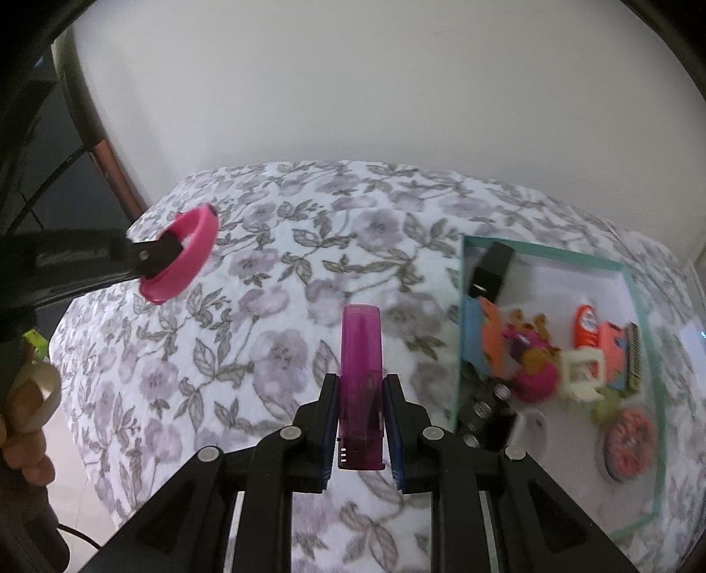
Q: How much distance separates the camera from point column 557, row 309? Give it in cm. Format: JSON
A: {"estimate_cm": 22.4}
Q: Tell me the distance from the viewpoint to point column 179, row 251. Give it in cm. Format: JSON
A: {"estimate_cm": 13.7}
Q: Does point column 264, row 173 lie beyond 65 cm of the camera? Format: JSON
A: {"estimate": false}
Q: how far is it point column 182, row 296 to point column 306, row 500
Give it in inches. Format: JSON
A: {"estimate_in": 11.9}
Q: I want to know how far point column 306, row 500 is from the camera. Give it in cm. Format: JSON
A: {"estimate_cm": 16.9}
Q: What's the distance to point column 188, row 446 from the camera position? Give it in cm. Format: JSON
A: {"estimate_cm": 20.1}
